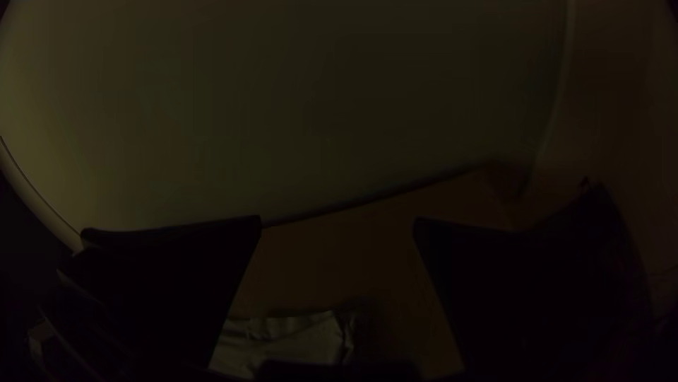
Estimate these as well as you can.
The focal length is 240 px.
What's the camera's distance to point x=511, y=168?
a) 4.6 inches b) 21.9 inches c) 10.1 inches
b
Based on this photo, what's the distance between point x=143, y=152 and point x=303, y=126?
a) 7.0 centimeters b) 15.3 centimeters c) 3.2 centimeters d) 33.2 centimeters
d
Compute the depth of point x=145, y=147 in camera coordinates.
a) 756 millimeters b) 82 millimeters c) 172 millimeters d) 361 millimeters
d
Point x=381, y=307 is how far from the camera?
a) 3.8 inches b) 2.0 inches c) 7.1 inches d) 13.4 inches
d
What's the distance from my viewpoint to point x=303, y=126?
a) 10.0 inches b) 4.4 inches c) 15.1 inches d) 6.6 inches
c
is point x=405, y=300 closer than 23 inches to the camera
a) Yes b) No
a
